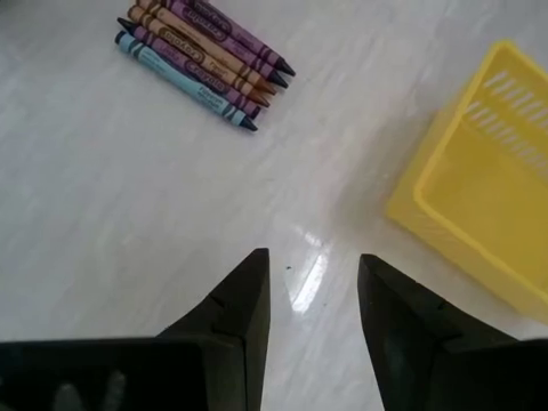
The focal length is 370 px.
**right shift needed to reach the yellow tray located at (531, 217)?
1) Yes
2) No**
1

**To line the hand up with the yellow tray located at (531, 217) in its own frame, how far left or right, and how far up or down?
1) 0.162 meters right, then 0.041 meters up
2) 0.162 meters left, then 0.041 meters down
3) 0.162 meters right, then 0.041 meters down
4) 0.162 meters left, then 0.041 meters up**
3

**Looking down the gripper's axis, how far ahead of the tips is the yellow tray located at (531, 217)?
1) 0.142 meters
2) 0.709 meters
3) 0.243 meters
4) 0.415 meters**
1

